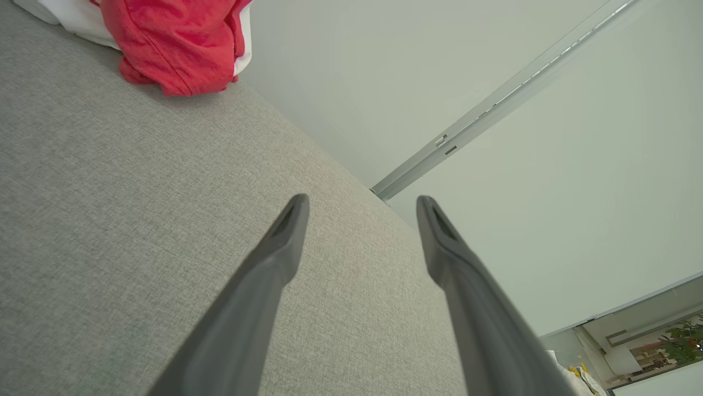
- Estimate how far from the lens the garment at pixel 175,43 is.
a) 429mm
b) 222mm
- b)
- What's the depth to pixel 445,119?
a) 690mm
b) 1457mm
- a)
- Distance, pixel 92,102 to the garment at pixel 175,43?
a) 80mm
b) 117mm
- a)
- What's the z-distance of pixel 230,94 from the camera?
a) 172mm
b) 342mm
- b)
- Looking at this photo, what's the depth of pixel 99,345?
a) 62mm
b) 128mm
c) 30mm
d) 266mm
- b)
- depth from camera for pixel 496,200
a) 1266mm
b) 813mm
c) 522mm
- b)
